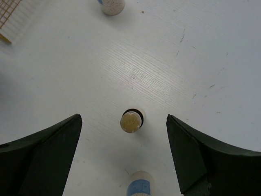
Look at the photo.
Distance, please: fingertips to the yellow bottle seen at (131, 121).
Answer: Close to 7 cm.
